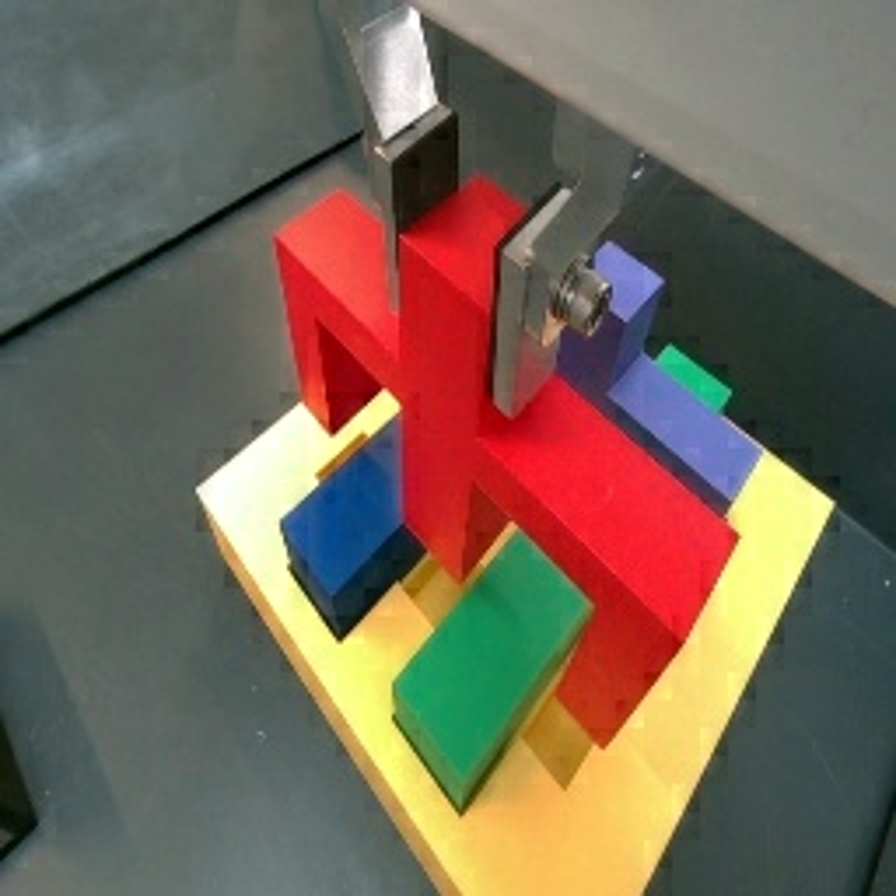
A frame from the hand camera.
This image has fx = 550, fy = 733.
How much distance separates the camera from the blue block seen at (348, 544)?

22.7 cm

